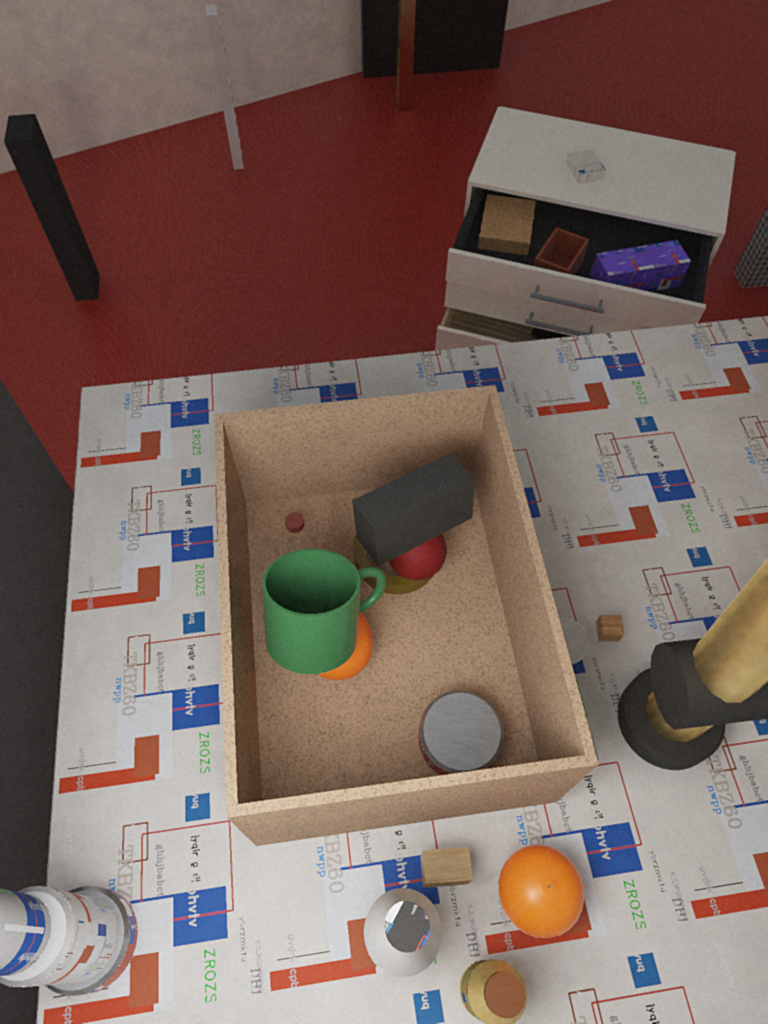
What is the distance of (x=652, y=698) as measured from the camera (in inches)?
30.22

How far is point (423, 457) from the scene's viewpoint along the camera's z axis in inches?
35.66

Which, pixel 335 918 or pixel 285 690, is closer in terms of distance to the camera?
pixel 335 918

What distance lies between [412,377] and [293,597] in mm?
408

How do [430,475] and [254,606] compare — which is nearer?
[430,475]

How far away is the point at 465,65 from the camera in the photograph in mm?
2879

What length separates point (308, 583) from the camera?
76.5 cm

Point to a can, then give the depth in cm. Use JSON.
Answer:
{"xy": [460, 733], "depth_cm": 76.3}

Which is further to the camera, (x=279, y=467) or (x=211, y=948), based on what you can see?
(x=279, y=467)

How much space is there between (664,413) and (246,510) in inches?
22.19

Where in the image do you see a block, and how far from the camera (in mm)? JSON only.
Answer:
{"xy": [609, 628], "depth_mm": 837}

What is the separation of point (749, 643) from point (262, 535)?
54.5 centimetres

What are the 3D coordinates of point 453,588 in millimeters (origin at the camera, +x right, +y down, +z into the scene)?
(80, 88, 882)

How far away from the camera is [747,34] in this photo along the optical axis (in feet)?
9.996

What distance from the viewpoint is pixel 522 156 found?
6.014 feet

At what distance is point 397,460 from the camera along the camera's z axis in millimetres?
904

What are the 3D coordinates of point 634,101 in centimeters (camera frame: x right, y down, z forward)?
(92.1, -150.9, 280.8)

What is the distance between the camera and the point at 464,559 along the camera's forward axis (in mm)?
901

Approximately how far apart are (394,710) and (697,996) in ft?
1.220
